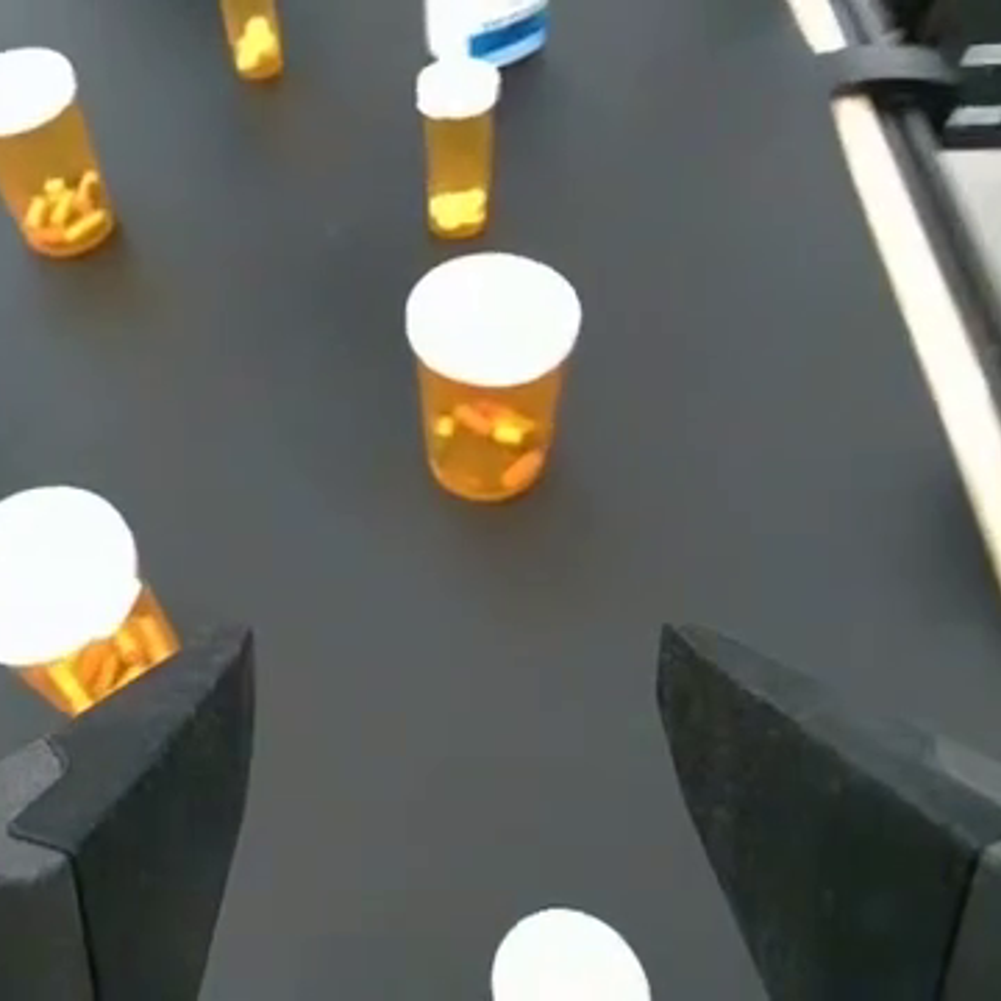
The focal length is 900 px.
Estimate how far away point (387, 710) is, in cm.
25.8
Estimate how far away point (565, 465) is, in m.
0.298
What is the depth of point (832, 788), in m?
0.071
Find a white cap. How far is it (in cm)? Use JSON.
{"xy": [493, 315], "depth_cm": 24.8}
